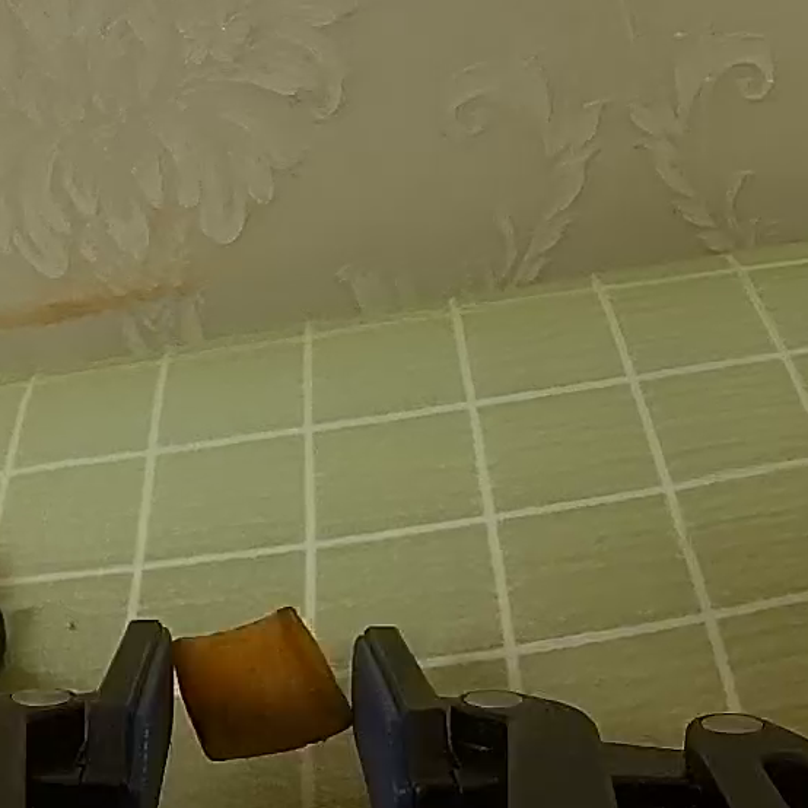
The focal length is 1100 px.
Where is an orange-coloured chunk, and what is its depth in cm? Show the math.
Pixel: (263, 684)
Edge pixels: (242, 624), (281, 753)
Apparent span = √((281 − 242)² + (753 − 624)²) = 135 px
Real span ≈ 1.7 cm
Distance = focal length × real span ÷ apparent span = 1100 × 1.7 ÷ 135 = 13.9 cm
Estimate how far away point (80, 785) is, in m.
0.094
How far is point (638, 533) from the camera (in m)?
0.207
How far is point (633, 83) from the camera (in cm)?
26.1
